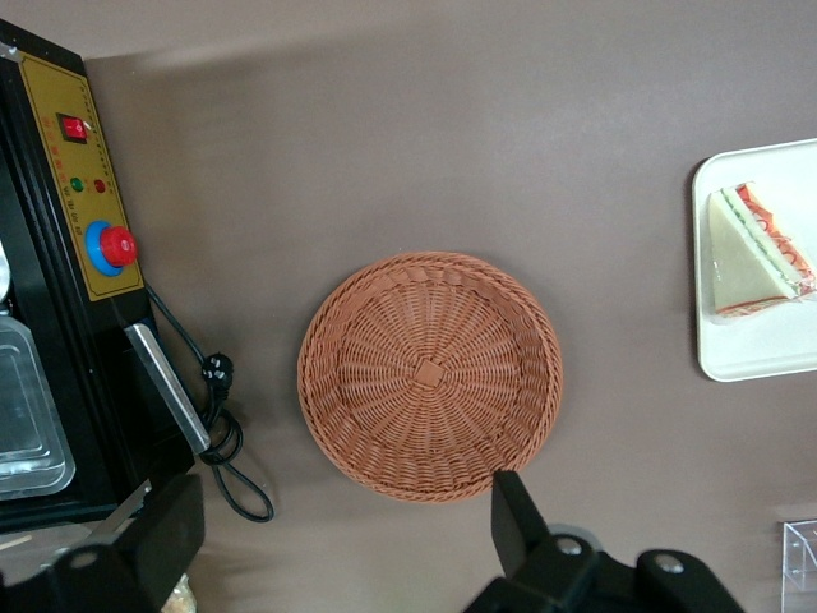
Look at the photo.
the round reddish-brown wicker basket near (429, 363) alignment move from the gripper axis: right: 3.5 cm, down: 7.6 cm
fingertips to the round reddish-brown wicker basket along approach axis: 41.3 cm
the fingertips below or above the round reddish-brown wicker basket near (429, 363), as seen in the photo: below
